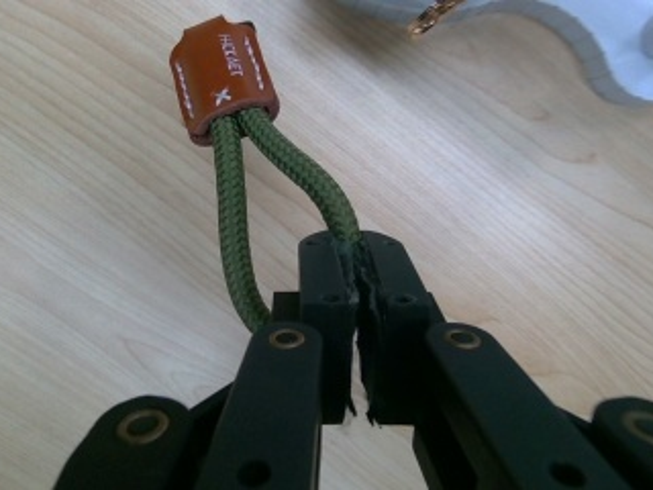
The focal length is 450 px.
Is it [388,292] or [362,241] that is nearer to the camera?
[388,292]

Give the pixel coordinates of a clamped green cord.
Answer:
(231, 205)

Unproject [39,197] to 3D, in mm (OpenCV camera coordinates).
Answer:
(-142, -24, 214)

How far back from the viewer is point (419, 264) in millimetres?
234

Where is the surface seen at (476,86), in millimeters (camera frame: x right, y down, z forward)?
(73, -77, 219)

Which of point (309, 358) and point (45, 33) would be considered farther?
point (45, 33)

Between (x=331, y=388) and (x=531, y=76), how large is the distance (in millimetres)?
203

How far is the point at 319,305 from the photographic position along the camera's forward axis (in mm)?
79

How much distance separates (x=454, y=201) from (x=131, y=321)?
0.586 ft

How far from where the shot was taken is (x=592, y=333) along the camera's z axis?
0.815 ft

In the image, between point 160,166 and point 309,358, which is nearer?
point 309,358

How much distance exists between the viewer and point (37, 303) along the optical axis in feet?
0.735

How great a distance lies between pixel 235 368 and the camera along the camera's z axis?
9.37 inches

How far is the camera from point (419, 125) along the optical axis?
221 millimetres

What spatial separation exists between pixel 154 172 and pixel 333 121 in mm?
92

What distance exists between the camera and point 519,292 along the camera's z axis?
24.1cm

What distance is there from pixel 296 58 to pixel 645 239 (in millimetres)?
206

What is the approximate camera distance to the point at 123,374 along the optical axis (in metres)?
0.234
